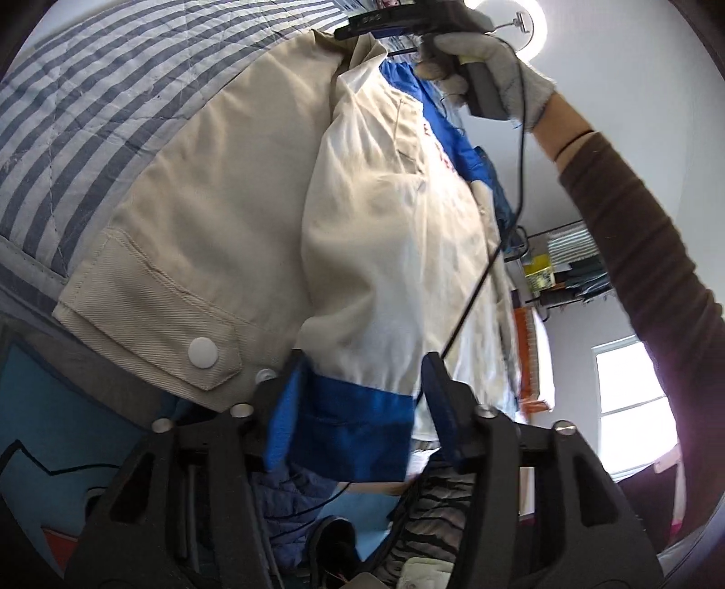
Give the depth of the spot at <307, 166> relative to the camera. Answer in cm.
19.1 centimeters.
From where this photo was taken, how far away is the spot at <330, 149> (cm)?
19.4 centimeters.
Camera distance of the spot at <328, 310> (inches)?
6.0 inches.
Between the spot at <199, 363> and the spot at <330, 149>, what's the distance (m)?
0.172 meters.
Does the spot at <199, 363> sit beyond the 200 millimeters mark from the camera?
No.
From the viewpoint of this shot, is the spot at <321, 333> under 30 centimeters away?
Yes.
